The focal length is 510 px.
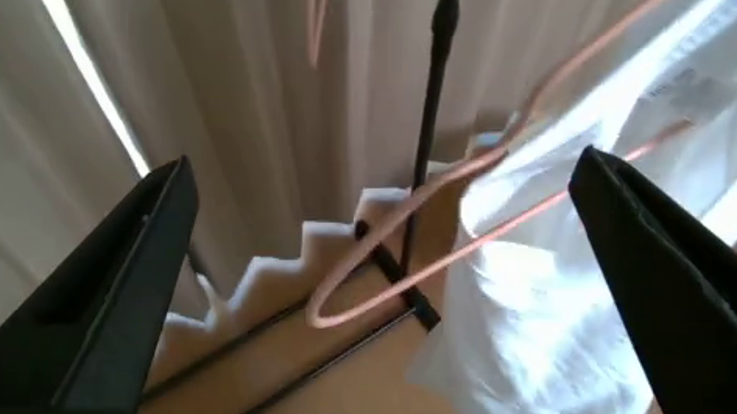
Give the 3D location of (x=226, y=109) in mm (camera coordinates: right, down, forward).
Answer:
(-240, -165, 834)

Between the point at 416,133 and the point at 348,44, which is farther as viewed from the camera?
the point at 416,133

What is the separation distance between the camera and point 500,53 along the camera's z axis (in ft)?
3.853

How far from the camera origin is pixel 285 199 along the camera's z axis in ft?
3.608

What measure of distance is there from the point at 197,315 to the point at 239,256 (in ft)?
0.552

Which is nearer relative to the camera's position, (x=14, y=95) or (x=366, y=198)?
(x=14, y=95)

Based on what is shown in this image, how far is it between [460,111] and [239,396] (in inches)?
33.70

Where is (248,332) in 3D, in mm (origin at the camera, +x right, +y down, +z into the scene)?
(-288, 299, 1194)

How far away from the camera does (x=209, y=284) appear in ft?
3.751

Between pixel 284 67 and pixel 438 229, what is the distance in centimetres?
67.6

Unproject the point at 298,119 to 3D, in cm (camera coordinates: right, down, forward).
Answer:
(-14.2, -17.6, 99.5)

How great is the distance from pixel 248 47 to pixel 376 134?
50.9 cm

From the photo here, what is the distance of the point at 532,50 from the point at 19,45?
3.615 feet

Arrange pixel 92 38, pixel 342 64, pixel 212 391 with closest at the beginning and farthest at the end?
pixel 92 38 → pixel 342 64 → pixel 212 391

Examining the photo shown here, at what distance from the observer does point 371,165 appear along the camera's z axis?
129.1 cm

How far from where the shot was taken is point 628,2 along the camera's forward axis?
53.67 inches

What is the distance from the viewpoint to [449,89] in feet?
3.817

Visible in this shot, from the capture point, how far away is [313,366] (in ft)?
3.799

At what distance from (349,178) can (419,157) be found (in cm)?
34.2

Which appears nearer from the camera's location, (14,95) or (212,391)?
(14,95)

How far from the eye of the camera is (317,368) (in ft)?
3.773

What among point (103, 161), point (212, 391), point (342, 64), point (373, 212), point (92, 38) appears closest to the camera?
point (92, 38)

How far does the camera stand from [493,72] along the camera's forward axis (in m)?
1.225
